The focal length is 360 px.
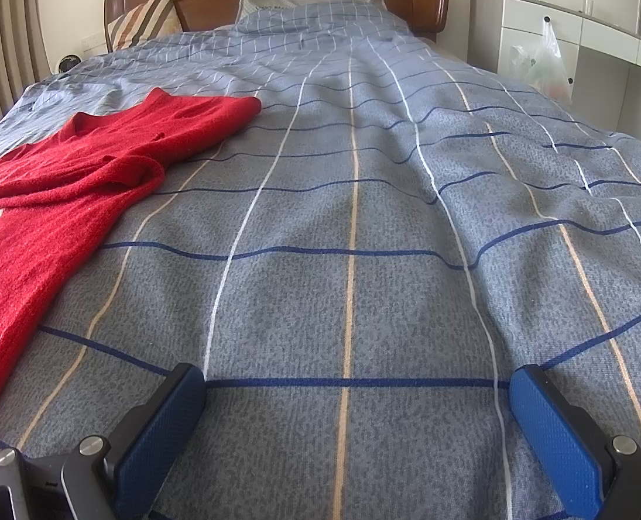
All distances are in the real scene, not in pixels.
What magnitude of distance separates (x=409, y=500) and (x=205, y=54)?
1.17 m

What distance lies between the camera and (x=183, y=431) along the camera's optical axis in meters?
0.08

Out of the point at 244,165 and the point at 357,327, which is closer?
the point at 357,327

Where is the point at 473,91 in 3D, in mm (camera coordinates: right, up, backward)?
(123, 140, -254)

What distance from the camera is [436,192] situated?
0.17 m

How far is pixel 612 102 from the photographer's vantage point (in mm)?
1530

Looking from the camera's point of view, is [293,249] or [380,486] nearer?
[380,486]

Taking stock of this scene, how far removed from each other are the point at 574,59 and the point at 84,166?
5.808 ft

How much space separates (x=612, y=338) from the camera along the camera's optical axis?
0.08 meters

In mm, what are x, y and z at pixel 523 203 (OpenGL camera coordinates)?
(88, 25, -138)

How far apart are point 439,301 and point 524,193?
3.02 inches

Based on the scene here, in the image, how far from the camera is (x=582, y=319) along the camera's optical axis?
9.1 cm

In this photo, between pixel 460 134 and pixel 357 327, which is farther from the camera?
pixel 460 134

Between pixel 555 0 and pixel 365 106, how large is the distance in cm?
204.7

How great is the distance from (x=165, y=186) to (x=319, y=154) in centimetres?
9.5

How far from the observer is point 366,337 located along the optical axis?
0.339 feet

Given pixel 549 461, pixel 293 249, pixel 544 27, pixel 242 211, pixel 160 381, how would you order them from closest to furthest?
pixel 549 461
pixel 160 381
pixel 293 249
pixel 242 211
pixel 544 27

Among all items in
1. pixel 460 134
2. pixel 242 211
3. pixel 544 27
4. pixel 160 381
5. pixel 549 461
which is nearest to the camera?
pixel 549 461

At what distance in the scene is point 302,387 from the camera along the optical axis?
9.2 centimetres

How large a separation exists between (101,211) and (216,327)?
0.10m

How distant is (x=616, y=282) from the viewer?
0.308 ft

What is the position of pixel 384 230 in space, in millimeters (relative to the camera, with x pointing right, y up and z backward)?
(26, 12, -142)

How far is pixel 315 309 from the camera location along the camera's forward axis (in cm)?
11.2
